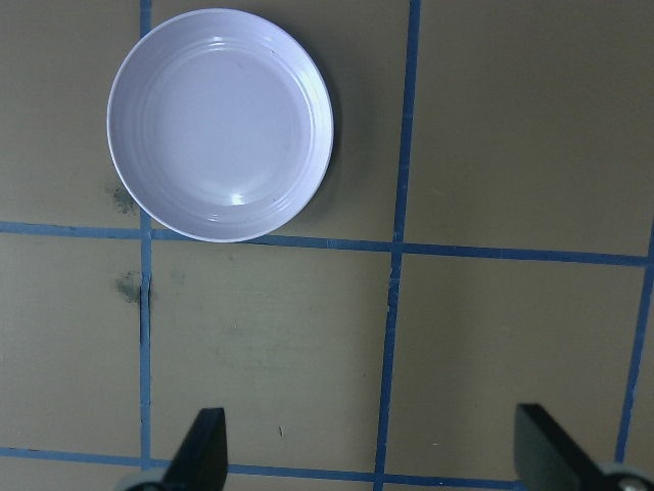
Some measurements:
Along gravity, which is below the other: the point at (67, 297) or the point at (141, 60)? The point at (67, 297)
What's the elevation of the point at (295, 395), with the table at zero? 0.0 centimeters
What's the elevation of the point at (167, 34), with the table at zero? 2.2 centimeters
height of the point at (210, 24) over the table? 1.9 centimeters
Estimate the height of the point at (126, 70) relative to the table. 2.6 centimeters
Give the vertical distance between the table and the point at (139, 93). 1.5 centimeters
